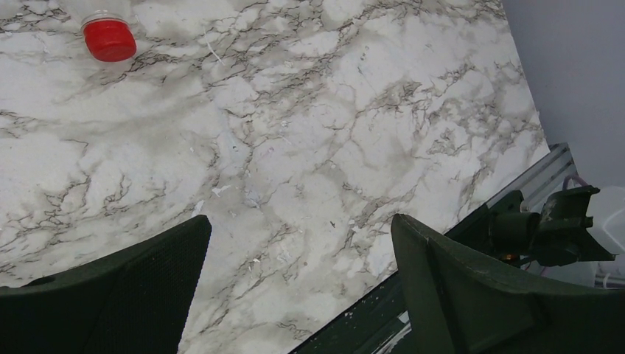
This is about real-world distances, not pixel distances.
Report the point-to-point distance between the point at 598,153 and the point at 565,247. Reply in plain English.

A straight line from the point at 598,153 to the point at 565,247 would be 36 centimeters long.

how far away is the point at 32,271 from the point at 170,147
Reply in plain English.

Going straight from the point at 170,147 to the point at 32,271 covers 13 centimeters.

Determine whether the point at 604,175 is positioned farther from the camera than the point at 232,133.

Yes

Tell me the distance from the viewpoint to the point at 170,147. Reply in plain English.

The estimated depth of the point at 170,147 from the camera is 28 centimeters.

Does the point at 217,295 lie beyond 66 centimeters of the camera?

No

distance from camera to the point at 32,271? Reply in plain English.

Measured from the camera, the point at 32,271 is 23 centimeters away.

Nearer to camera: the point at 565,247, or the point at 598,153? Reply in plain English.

Between the point at 565,247 and the point at 598,153, the one closer to the camera is the point at 565,247.

